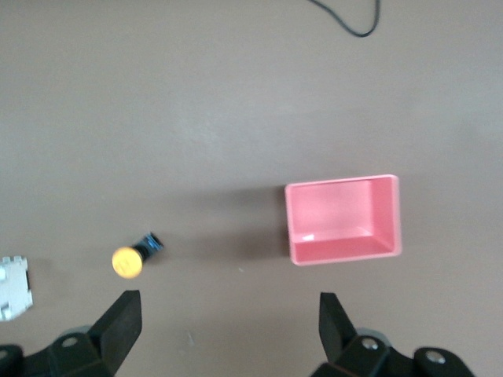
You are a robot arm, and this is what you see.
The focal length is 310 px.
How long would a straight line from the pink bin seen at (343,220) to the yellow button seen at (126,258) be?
12.3 inches
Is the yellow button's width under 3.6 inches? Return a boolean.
True
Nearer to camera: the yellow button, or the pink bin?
The yellow button
